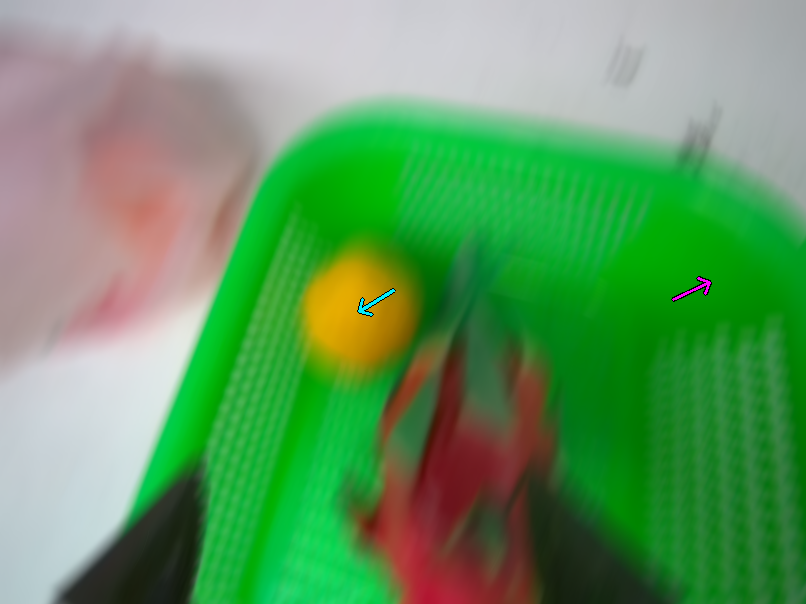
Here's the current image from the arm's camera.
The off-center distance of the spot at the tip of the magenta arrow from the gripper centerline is 17.8 cm to the right.
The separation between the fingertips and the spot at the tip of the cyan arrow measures 11.3 cm.
